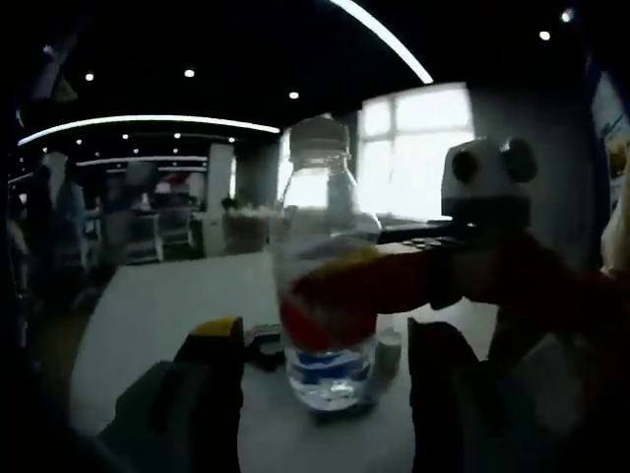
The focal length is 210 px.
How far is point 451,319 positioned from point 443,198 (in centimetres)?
54.2

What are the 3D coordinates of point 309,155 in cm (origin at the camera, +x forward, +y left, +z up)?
(9.9, 0.7, 3.8)

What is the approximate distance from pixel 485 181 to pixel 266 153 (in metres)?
5.454

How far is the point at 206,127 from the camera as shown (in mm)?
3974

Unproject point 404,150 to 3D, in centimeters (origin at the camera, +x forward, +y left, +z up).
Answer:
(237.3, -102.4, 102.6)

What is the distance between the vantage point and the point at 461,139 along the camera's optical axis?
5.865ft

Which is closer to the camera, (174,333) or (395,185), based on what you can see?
(174,333)

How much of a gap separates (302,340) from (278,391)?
31.3 centimetres

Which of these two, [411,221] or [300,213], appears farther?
[411,221]

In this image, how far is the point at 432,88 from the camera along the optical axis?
190.8 cm

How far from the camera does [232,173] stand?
197.92 inches

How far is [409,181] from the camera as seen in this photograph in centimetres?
236.1

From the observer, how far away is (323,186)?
0.097 m

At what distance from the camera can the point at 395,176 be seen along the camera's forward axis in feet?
8.232

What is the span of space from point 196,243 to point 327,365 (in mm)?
3249

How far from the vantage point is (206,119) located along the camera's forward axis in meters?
3.027

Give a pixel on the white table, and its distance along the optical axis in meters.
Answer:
(167, 315), 0.442 meters
